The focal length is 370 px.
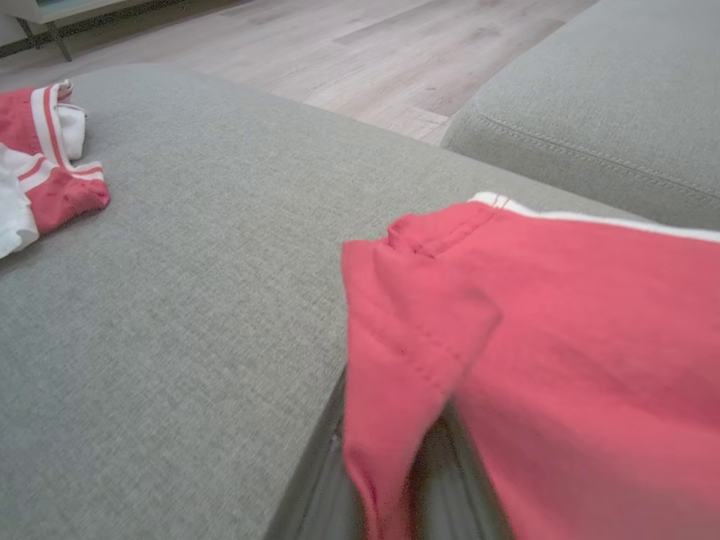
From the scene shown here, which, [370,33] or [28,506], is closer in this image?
[28,506]

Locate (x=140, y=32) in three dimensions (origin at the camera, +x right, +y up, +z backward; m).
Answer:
(-0.974, 1.055, -1.757)

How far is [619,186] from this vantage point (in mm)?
337

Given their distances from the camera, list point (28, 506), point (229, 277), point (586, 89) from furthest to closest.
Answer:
point (586, 89)
point (229, 277)
point (28, 506)

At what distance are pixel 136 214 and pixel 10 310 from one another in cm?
7.7

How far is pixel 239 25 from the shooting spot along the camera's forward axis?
177.0 cm

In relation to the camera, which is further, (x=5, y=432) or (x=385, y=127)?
(x=385, y=127)

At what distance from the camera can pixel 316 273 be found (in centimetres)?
18.4

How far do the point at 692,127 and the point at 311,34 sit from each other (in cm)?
164.3

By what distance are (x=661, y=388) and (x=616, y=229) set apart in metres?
0.09

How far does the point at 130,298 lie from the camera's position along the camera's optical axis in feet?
0.59

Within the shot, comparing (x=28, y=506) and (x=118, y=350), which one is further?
(x=118, y=350)

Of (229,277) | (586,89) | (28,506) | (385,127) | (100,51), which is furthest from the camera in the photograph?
(100,51)

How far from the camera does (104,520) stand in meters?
0.12

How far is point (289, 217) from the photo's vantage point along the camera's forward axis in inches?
8.52

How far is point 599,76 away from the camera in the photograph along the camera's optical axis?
0.40 m

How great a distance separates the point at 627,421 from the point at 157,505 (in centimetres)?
15.3

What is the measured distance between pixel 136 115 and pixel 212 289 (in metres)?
0.24

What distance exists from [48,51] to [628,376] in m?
2.33

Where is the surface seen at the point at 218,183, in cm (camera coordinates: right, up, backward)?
(-8.9, 5.5, -24.6)

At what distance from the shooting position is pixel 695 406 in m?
0.10

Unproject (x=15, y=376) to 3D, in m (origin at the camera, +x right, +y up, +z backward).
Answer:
(-0.145, -0.045, -0.157)

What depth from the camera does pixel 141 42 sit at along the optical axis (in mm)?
1675
